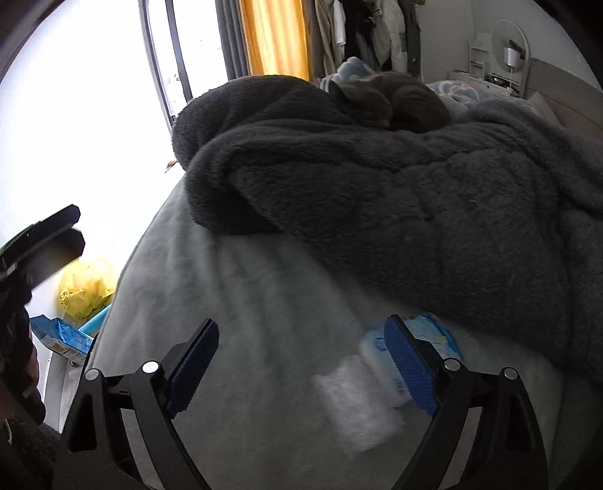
Work out how far the spot at pixel (x=199, y=224) is from the camera's viewpoint. In inches, please. 10.4 inches
Which lies at a shorter distance from the camera: the spot at pixel (x=113, y=247) or the spot at pixel (x=485, y=250)? The spot at pixel (x=485, y=250)
Tell me by how much the spot at pixel (x=325, y=130) is farther from the camera than the spot at pixel (x=374, y=386). In inches, please. 4.4 inches
How distant is the spot at pixel (x=374, y=386) from the spot at pixel (x=422, y=180)? In inches, please. 6.9 inches
For my depth test, please say which of the spot at pixel (x=488, y=200) and the spot at pixel (x=422, y=180) is the farther object. The spot at pixel (x=422, y=180)
Estimate the true distance between the spot at pixel (x=488, y=200) and the spot at pixel (x=199, y=224). In inches, please. 12.2 inches
